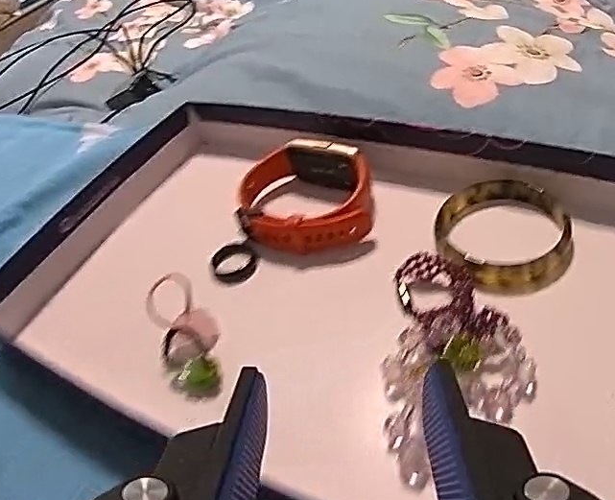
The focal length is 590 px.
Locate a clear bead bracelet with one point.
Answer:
(493, 381)

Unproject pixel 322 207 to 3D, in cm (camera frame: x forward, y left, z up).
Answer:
(29.7, -0.8, 2.1)

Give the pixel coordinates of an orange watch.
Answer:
(311, 203)

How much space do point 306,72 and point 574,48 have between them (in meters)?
0.263

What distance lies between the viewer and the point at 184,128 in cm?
35.7

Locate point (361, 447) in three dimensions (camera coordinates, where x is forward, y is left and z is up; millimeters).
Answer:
(196, -18, -69)

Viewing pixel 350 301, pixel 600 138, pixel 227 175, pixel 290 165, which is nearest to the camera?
pixel 350 301

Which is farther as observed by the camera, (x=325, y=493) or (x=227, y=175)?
(x=227, y=175)

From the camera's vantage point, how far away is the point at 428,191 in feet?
0.951

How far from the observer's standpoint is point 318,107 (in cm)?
51.4

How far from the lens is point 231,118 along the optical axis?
0.343 metres

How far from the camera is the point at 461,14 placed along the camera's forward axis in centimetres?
55.4

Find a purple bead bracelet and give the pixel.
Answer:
(436, 290)

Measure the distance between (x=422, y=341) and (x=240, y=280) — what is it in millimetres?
92

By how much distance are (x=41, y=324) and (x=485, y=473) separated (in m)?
0.254

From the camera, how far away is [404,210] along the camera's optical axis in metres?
0.283

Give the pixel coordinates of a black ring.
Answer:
(234, 261)

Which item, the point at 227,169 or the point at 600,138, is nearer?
the point at 227,169

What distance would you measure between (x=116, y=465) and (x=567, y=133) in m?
0.388

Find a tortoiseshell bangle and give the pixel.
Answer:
(505,237)

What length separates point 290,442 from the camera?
0.204 m

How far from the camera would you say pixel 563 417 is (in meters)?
0.185
